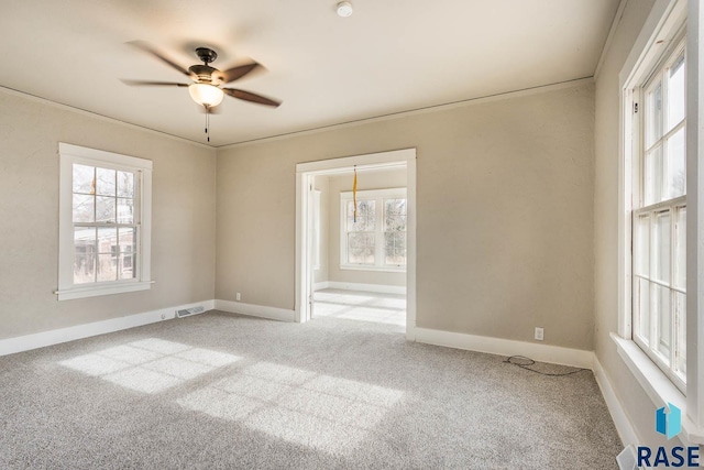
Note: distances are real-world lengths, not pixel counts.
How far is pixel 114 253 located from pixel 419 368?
13.4ft

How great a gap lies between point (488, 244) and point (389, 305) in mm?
2878

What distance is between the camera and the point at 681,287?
1.51 meters

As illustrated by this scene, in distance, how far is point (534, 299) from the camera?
3.46 meters

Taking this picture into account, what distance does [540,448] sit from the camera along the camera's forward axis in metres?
2.02

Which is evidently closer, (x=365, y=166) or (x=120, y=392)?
(x=120, y=392)

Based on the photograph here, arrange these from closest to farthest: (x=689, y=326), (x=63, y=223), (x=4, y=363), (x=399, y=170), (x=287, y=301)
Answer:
(x=689, y=326), (x=4, y=363), (x=63, y=223), (x=287, y=301), (x=399, y=170)

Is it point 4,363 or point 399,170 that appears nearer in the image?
point 4,363

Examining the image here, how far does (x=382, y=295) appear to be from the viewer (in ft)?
23.6

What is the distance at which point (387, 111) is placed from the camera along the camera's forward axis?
4125mm

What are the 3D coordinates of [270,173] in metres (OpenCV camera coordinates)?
(-1.24, -0.93, 5.21)

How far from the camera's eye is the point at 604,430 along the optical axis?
2174 mm

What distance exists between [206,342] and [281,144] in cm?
291

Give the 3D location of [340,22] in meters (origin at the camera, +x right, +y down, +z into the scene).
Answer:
(-0.08, -1.49, 2.41)

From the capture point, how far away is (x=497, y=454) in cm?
197

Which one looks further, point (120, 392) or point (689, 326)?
point (120, 392)

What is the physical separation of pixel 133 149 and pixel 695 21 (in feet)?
17.7

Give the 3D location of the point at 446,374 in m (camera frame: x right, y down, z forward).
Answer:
(0.84, 1.25, 3.08)

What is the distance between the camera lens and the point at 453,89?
11.5ft

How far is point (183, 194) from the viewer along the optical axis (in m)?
5.25

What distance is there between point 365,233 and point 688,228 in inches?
262

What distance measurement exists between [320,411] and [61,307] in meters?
3.48

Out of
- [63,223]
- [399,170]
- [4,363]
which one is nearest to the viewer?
[4,363]
